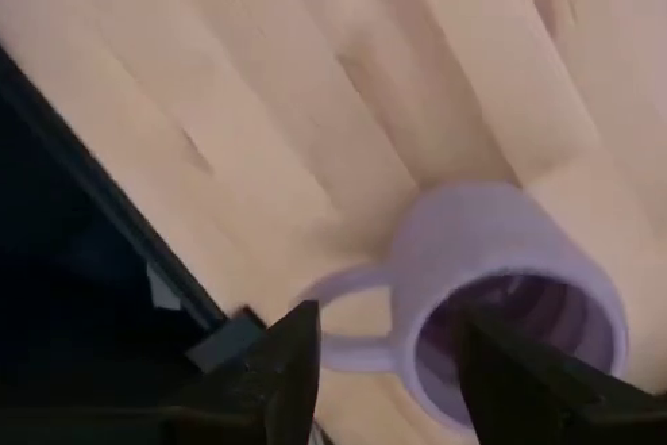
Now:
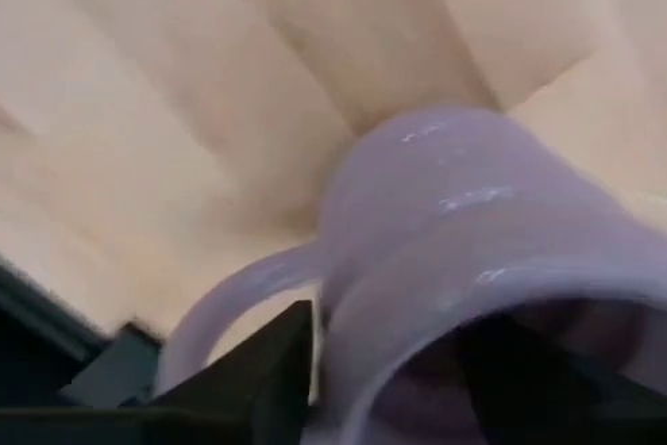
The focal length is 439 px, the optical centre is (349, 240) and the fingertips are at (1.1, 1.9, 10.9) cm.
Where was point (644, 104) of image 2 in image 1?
[621, 189]
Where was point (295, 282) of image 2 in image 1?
[371, 283]
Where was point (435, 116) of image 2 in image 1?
[474, 184]
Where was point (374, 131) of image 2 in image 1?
[433, 191]
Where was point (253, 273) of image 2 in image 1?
[342, 277]
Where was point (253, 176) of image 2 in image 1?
[350, 211]
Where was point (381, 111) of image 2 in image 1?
[437, 178]
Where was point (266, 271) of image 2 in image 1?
[352, 276]
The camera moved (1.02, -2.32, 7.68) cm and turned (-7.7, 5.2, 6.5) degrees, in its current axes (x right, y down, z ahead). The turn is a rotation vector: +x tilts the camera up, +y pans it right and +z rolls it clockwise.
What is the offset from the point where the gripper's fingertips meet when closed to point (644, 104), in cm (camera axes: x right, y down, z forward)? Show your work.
Same point in image 1: (621, 189)
Lens distortion: small
Without the rotation = (621, 189) rotated by (7.7, -5.2, -6.5) degrees = (565, 104)
Disparity in x = 565 - 644 = -79 px
Pixels from centre = 565 - 349 = 216 px
Depth = (focal length · move right - pixels from centre · move ahead) / disparity = (439 · 1.02 - 216 · 7.68) / (-79) = (447.78 - 1658.88) / (-79) = -1211.1 / (-79) = 15.3 cm
Right of the camera = (x - centre x) · depth / focal length = (644 - 349) · 15.3 / 439 = 10.3 cm
Down from the camera = (y - centre y) · depth / focal length = (104 - 240) · 15.3 / 439 = -4.7 cm
Offset = (right, down, depth) - fingertips = (10.3, -4.7, 15.3) - (1.1, 1.9, 10.9) = (9.2, -6.6, 4.4) cm
Would the fingertips close on that exact spot? no
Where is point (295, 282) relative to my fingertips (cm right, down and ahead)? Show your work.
Same point in image 1: (371, 283)
Lens distortion: small
Without the rotation = (371, 283) rotated by (7.7, -5.2, -6.5) degrees = (333, 223)
Disparity in y = 223 - 282 = -59 px
Pixels from centre = 223 - 240 = -17 px
Depth = (focal length · move down - pixels from centre · move ahead) / disparity = (439 · (-2.32) - (-17) · 7.68) / (-59) = (-1018.48 - (-130.56)) / (-59) = -887.92 / (-59) = 15.0 cm
Right of the camera = (x - centre x) · depth / focal length = (295 - 349) · 15.0 / 439 = -1.8 cm
Down from the camera = (y - centre y) · depth / focal length = (282 - 240) · 15.0 / 439 = 1.4 cm
Offset = (right, down, depth) - fingertips = (-1.8, 1.4, 15.0) - (1.1, 1.9, 10.9) = (-2.9, -0.5, 4.1) cm
Would the fingertips close on that exact spot? no
